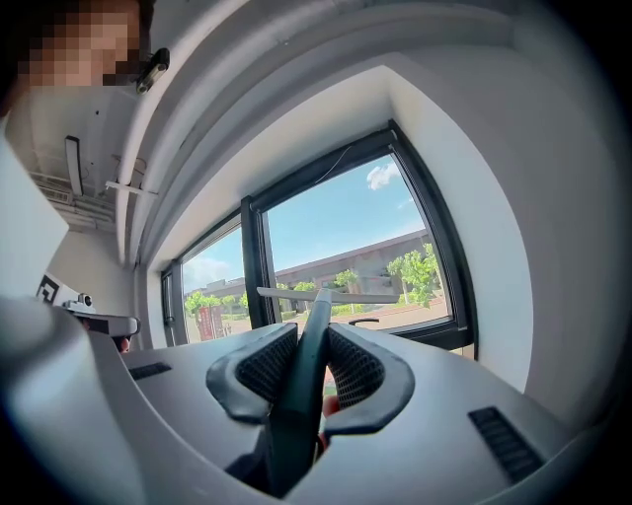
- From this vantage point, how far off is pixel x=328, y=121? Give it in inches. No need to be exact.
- roughly 20 in
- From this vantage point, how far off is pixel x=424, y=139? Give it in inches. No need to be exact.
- roughly 14 in
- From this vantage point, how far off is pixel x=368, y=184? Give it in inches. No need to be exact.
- roughly 25 in
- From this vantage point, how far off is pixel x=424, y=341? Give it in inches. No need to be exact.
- roughly 16 in
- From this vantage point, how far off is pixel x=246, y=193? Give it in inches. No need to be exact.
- roughly 34 in
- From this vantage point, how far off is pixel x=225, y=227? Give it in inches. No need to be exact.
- roughly 43 in
